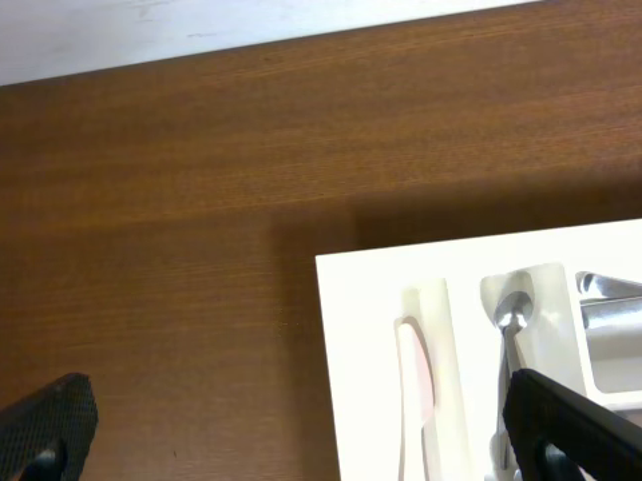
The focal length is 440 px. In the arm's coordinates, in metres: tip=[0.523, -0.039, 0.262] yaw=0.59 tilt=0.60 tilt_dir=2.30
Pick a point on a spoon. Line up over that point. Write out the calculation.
Spoon: at (514, 309)
Going straight down, the gripper lands at: (330, 328)
Offset right in the image ≈ 0.145 m
Offset up in the image ≈ 0.016 m
Image right, in the arm's axes = (cos(yaw), sin(yaw)) = (cos(0.59), sin(0.59)) = (0.831, 0.556)
Image up, in the arm's axes = (-sin(yaw), cos(yaw)) = (-0.556, 0.831)
Move = offset right · image right + offset up · image up = 0.145 · (0.831, 0.556) + 0.016 · (-0.556, 0.831) = (0.112, 0.094) m
New position = tip + move = (0.523, -0.039) + (0.112, 0.094) = (0.635, 0.055) m
Distance to move = √(0.112² + 0.094²) = 0.146 m
Lined up to begin with (within 0.02 m)? 0.146 ≥ 0.02, so no
